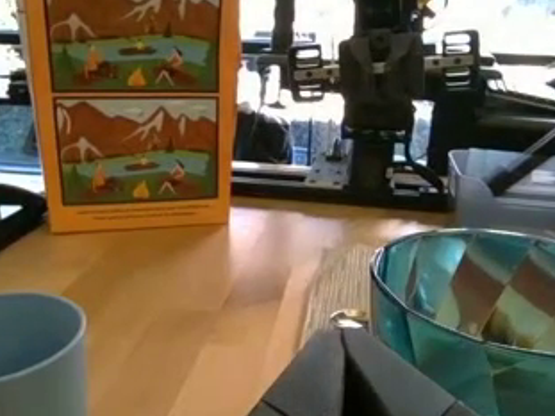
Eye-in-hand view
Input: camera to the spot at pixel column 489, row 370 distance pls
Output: 5.2 in or so.
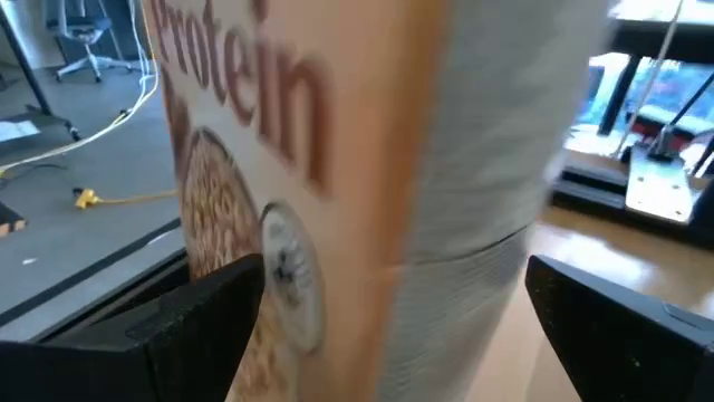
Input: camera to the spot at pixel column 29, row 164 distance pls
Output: 87.9 in or so.
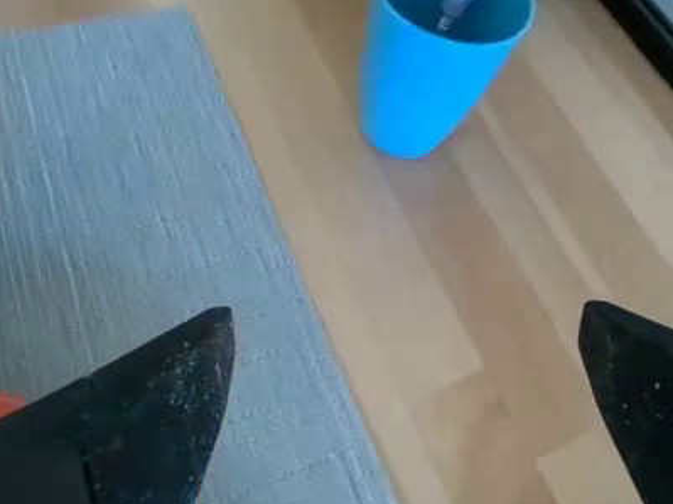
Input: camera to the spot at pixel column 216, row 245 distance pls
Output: 11.5 in or so.
